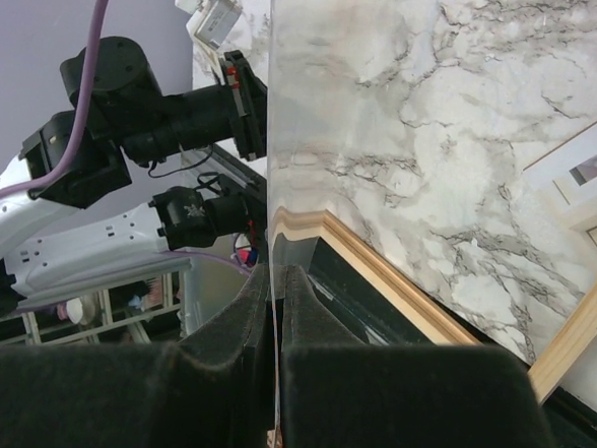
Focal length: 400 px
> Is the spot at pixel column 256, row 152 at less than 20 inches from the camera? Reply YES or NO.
YES.
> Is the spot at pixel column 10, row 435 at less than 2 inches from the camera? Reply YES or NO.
YES.
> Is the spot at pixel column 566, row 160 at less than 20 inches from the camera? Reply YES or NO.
YES.
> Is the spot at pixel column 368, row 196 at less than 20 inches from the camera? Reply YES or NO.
YES.
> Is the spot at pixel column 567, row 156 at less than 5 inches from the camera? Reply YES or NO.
NO.
